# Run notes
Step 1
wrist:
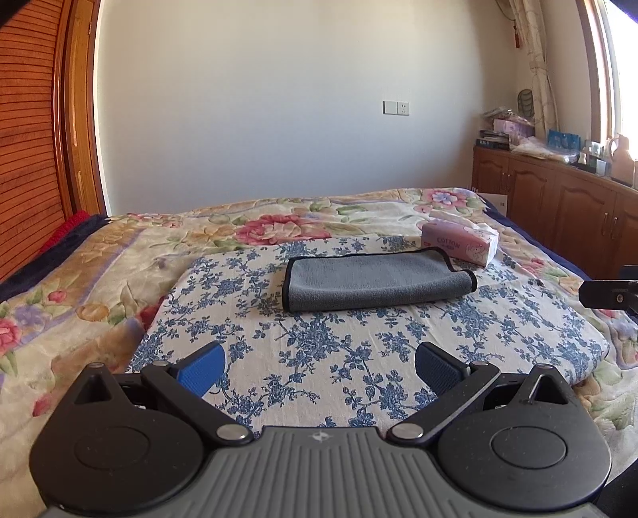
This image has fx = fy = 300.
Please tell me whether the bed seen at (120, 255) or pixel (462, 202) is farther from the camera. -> pixel (462, 202)
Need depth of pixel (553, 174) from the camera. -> 41.7 inches
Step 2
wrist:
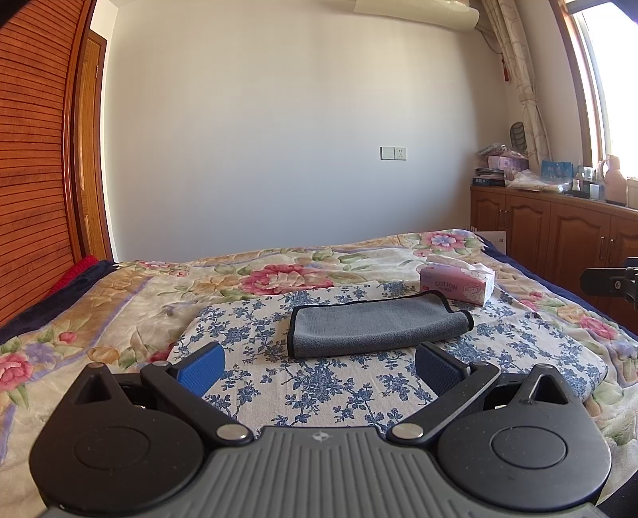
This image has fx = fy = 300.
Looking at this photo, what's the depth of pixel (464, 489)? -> 1.6 inches
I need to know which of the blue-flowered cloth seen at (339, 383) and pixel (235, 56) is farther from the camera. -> pixel (235, 56)
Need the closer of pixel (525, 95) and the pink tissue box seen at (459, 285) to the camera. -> the pink tissue box seen at (459, 285)
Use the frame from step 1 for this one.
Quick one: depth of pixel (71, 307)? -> 17.0 inches
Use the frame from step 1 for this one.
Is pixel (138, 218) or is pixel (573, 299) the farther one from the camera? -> pixel (138, 218)
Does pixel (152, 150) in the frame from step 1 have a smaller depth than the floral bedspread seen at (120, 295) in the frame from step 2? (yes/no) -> no
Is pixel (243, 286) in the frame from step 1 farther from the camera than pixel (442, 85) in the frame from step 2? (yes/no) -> no
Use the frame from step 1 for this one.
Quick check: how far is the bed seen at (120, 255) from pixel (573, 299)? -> 41.0 inches
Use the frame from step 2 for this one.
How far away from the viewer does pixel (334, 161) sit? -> 67.7 inches
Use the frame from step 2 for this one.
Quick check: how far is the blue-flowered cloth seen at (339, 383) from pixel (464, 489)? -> 13.3 inches
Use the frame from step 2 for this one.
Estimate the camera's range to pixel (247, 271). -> 36.7 inches
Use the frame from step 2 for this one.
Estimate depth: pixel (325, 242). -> 73.4 inches
